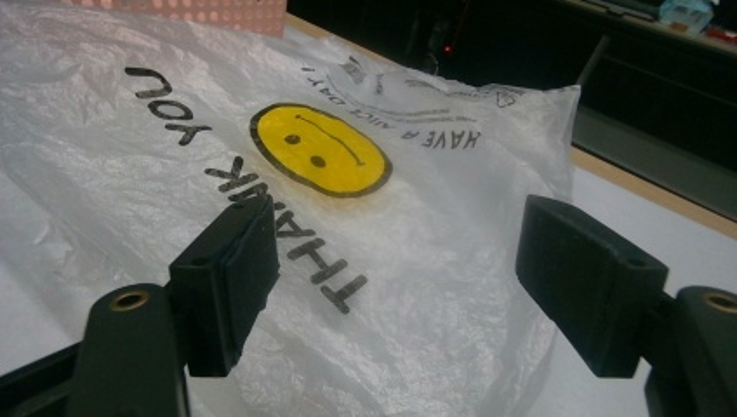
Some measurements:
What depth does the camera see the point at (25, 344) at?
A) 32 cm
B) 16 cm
B
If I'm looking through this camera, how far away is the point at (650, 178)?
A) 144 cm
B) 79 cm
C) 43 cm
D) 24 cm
A
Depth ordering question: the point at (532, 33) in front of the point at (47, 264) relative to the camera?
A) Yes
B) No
B
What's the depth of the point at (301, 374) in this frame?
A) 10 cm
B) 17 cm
B
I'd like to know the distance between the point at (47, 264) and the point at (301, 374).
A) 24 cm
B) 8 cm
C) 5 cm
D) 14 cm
D
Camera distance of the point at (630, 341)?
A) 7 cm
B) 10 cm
A
